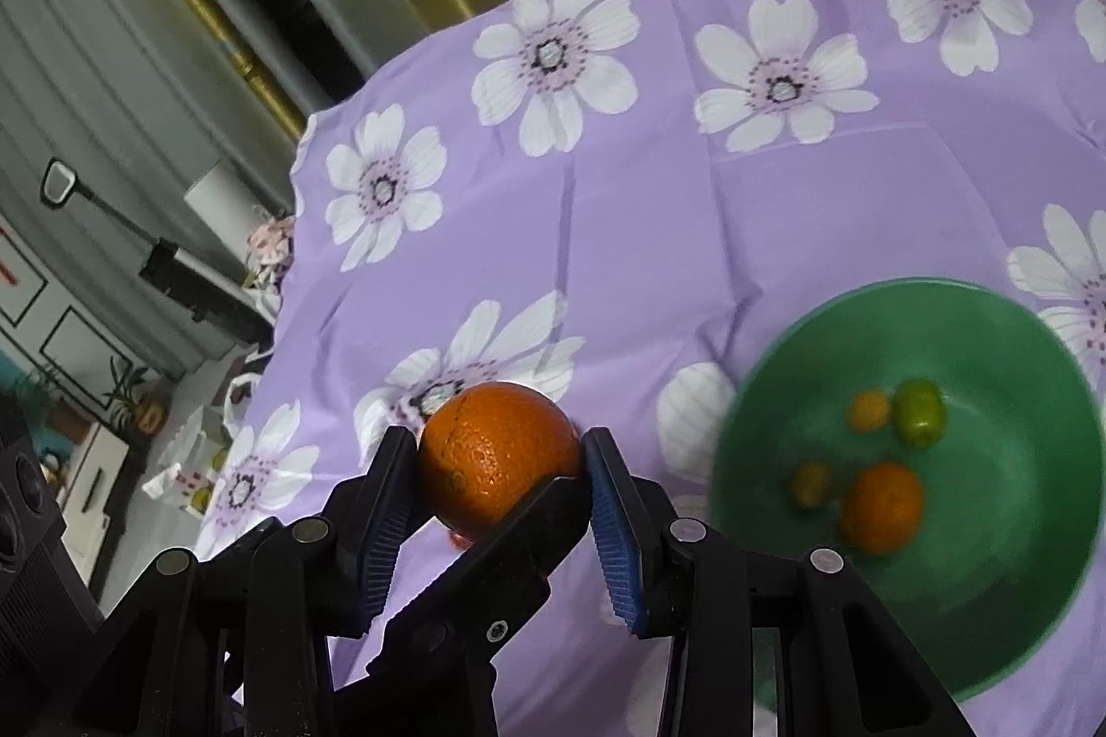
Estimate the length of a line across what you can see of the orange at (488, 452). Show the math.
True span ≈ 3.8 cm
Edge pixels: (424, 494), (558, 408)
Apparent span = sqrt((558 - 424)^2 + (494 - 408)^2) = 159 px
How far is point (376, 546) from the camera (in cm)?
7.9
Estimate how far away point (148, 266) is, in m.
1.158
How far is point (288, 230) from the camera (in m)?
0.864
